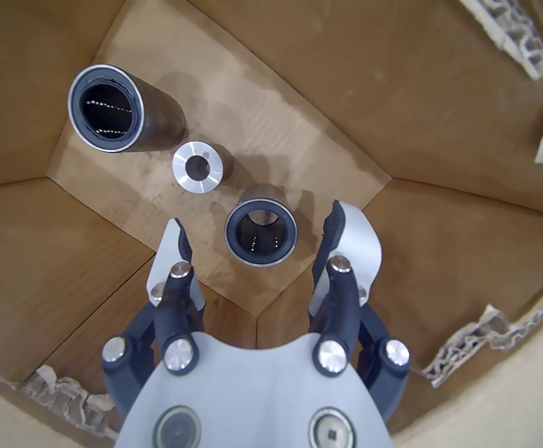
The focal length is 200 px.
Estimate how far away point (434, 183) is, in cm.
13.5
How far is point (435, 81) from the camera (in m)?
0.066
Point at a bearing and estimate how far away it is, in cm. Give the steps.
Position in the image: (261, 252)
Opposite edges: (226, 240), (292, 214)
Size in the image = √((292 - 226)² + (240 - 214)²) = 71 px
Real size ≈ 4.8 cm
Distance = focal length × real size / size in the image = 200 × 4.8 / 71 = 13.5 cm
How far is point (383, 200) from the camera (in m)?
0.182
